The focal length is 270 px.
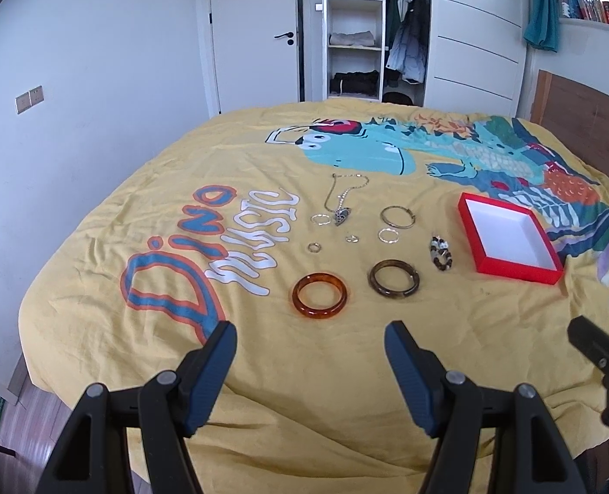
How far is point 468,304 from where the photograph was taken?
338 millimetres

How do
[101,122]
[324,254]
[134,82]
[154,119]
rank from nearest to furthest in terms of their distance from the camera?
[324,254]
[101,122]
[134,82]
[154,119]

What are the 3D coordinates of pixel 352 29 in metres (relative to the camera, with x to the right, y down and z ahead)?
(0.356, -1.695, 1.535)

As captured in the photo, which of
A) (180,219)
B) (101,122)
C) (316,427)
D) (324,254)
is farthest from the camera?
(101,122)

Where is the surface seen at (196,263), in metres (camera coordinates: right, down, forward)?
(-0.172, 0.026, 0.403)

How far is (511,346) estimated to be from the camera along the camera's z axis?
27.3cm

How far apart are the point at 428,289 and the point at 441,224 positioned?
184 mm

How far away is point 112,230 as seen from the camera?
497mm

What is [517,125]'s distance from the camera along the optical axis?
874 millimetres

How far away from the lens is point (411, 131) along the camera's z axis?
901 mm

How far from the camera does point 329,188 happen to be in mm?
584

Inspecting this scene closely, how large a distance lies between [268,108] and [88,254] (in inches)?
44.36

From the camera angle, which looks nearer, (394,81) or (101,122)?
(101,122)

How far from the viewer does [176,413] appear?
0.203ft

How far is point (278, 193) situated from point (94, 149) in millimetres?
1312

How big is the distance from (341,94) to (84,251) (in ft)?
5.786

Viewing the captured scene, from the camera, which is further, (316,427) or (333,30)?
(333,30)

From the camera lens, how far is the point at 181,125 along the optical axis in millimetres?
1876

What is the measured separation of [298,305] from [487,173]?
2.341 ft

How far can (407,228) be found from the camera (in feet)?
1.572

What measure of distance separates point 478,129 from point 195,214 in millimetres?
1244

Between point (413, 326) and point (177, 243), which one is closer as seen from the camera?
point (413, 326)

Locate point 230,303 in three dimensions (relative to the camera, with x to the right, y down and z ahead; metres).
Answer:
(-0.101, 0.076, 0.347)
